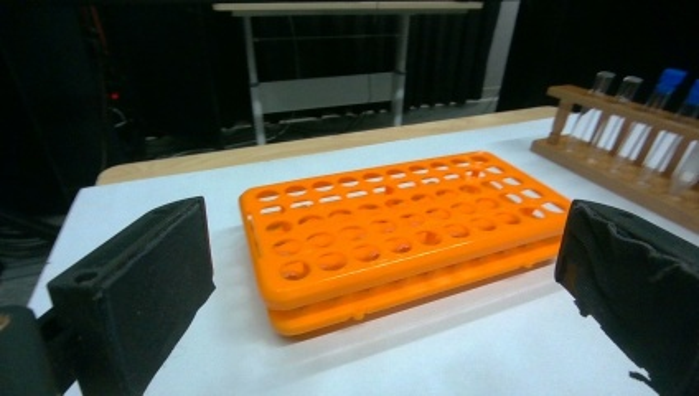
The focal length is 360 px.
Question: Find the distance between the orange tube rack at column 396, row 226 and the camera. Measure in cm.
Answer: 25.1 centimeters

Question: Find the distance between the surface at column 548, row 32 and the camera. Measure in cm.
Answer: 130.9 centimeters

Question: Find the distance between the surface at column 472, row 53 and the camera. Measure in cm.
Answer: 249.4 centimeters

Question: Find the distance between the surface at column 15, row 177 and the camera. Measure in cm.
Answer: 112.4 centimeters

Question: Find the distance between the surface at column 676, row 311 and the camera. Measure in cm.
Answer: 6.2 centimeters

